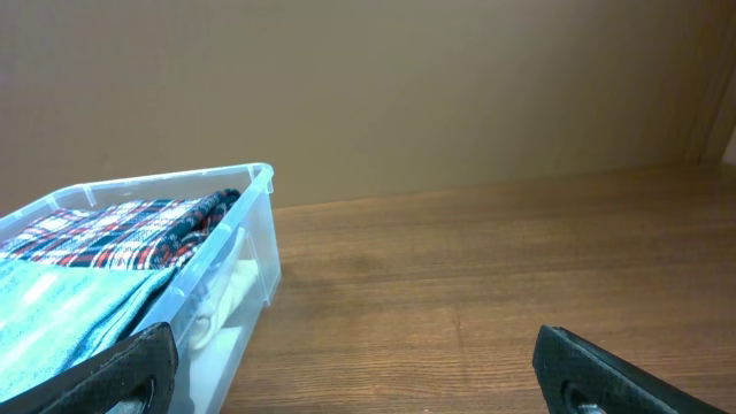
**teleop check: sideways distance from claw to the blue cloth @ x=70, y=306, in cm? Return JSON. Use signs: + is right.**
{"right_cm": -18.2}

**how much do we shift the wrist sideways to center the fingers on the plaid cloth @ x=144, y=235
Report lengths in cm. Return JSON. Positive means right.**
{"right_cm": -19.0}

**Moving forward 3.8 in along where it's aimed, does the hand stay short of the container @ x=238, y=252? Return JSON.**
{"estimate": true}

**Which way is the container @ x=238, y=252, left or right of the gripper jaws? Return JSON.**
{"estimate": "left"}

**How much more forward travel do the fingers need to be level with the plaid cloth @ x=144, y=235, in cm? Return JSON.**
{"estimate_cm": 20.6}

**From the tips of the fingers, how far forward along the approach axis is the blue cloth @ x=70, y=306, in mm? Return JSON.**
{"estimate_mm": 108}

